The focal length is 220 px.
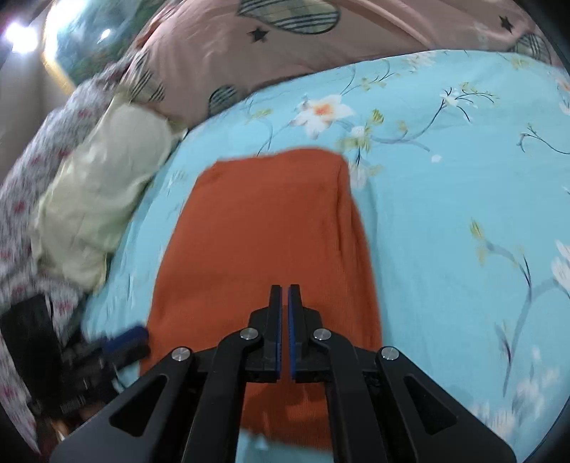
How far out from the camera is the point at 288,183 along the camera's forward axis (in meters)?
0.22

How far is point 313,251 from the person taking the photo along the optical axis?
15.9 cm

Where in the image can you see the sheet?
[463, 178]

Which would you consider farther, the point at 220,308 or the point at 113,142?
the point at 113,142

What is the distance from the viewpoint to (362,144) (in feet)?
0.83

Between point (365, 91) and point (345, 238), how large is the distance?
0.948ft

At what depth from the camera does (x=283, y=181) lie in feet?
0.73

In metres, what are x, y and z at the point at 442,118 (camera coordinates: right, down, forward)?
(0.198, -0.146, 0.188)

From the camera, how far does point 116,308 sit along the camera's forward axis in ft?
1.06

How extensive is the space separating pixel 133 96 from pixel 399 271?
0.85m

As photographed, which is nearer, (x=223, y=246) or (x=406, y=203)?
(x=406, y=203)

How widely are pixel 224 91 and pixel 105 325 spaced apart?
61.8 centimetres

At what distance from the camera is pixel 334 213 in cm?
16.8

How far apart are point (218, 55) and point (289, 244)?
1.612 feet

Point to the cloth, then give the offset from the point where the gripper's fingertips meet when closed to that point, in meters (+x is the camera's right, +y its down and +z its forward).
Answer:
(267,232), offset (-0.015, -0.040, 0.063)

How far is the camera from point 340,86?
1.049 ft

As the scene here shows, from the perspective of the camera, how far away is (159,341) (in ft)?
0.59

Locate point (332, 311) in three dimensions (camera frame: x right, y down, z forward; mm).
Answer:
(30, 46, 124)

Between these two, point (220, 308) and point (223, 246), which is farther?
point (223, 246)
